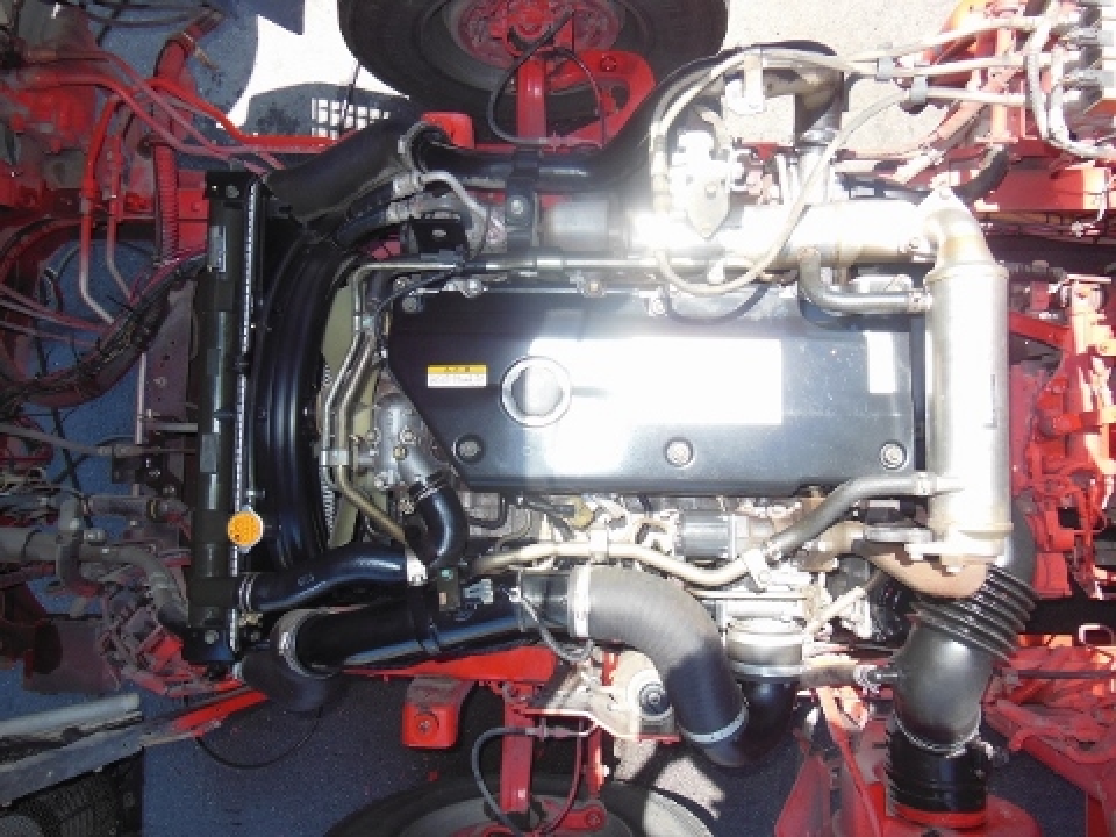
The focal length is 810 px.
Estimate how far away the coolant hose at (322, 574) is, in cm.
111.0
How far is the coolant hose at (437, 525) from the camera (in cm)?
110.0
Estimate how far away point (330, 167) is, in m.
1.220
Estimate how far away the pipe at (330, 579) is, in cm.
111.0
